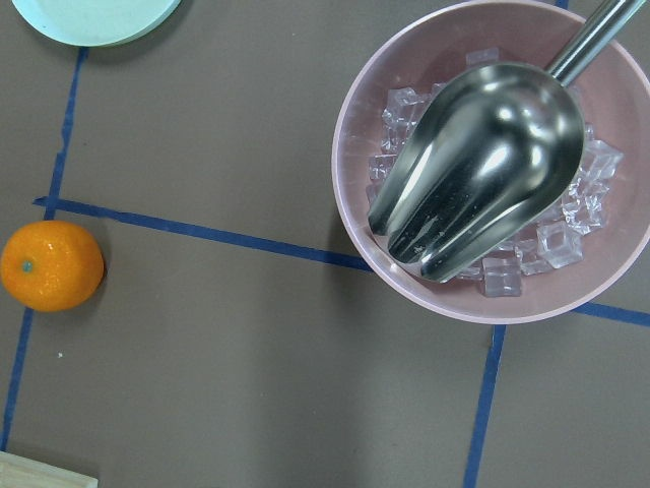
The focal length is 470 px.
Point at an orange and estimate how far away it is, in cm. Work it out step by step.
Position in the image: (51, 261)
Opposite edges: (52, 221), (52, 310)
Size in the image = 310 - 221 = 89 px
Physical size: about 7.2 cm
Depth = focal length * physical size / size in the image = 470 * 7.2 / 89 = 38.0 cm
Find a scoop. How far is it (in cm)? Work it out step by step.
Position in the image: (491, 155)
Opposite edges: (448, 84), (577, 166)
Size in the image = sqrt((577 - 448)^2 + (166 - 84)^2) = 153 px
Physical size: about 9.1 cm
Depth = focal length * physical size / size in the image = 470 * 9.1 / 153 = 28.0 cm
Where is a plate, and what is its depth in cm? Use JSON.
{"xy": [77, 22], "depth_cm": 42.3}
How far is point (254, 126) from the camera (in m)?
0.405
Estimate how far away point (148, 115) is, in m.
0.417
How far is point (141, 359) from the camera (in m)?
0.410
